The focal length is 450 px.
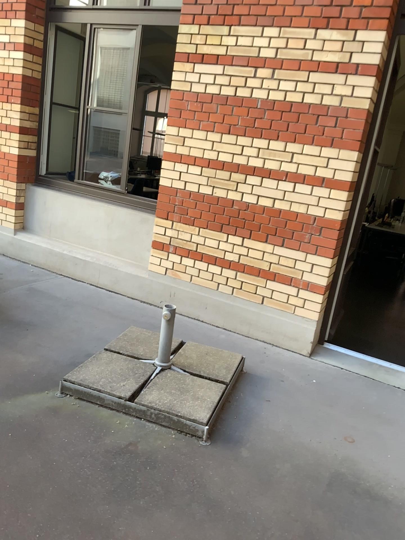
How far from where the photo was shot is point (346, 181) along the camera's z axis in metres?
3.16

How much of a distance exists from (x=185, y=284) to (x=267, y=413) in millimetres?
1543

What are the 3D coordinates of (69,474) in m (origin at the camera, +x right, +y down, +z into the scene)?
(-0.57, 0.88, 1.93)

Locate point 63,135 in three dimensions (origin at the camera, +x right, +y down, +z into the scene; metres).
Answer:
(-1.51, -1.44, 4.85)

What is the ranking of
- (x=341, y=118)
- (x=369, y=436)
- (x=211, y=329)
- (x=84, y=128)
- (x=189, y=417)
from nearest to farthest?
(x=189, y=417) < (x=369, y=436) < (x=341, y=118) < (x=211, y=329) < (x=84, y=128)

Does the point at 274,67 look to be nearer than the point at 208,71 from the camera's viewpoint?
Yes

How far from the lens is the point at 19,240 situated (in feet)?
15.1

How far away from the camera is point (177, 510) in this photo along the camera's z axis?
183 centimetres

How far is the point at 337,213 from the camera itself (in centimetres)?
323

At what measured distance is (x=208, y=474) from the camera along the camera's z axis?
2.05 m

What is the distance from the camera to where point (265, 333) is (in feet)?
11.8

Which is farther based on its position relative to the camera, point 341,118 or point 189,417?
point 341,118

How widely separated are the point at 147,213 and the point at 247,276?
1.13m

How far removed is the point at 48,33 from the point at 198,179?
2325 millimetres

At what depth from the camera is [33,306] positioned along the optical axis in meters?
3.65

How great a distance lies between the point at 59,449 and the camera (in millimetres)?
2070

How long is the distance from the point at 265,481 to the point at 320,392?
1.02 meters

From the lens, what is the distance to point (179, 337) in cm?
351

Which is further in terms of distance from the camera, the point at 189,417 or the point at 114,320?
the point at 114,320

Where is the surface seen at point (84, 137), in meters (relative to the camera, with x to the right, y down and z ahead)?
(-1.20, -1.33, 4.55)

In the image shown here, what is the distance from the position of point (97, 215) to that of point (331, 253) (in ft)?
7.55

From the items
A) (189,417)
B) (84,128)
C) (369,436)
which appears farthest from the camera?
(84,128)

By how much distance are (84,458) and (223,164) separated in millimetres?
2372
